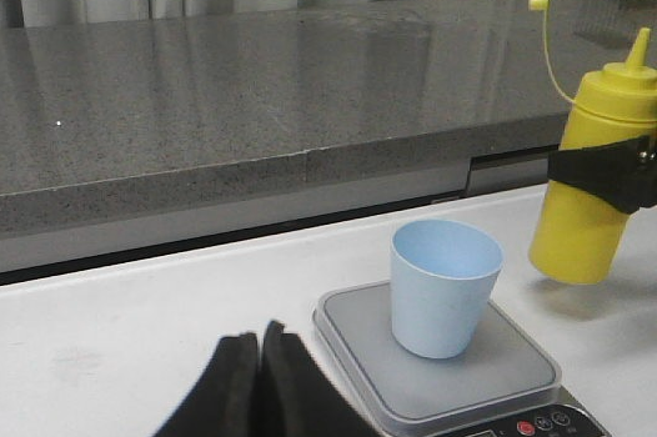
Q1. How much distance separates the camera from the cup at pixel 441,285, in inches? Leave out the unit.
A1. 16.2

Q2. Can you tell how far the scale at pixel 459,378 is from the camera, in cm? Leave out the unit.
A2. 43.7

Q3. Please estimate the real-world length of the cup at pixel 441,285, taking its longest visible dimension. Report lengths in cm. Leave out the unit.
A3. 10.2

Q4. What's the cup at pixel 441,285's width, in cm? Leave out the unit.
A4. 6.7

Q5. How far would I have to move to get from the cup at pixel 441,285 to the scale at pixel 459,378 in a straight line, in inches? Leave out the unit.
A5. 3.0

